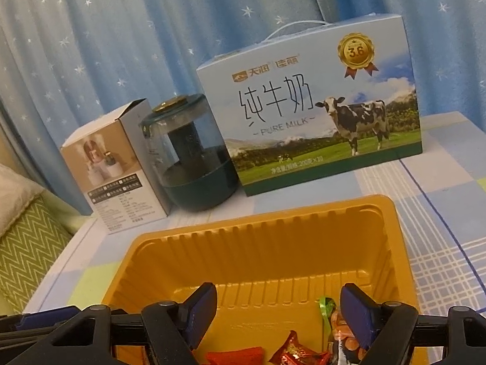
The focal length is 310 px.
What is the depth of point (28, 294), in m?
0.84
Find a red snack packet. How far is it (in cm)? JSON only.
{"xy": [243, 361], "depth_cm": 22.7}
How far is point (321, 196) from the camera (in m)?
0.41
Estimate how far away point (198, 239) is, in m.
0.30
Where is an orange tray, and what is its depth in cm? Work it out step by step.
Pixel: (271, 265)
Edges: (245, 217), (269, 357)
Size in pixels = √((269 − 245)² + (357 − 217)²) = 142 px
Real size ≈ 12.7 cm
Depth = focal length × real size ÷ size in pixels = 310 × 12.7 ÷ 142 = 27.7 cm
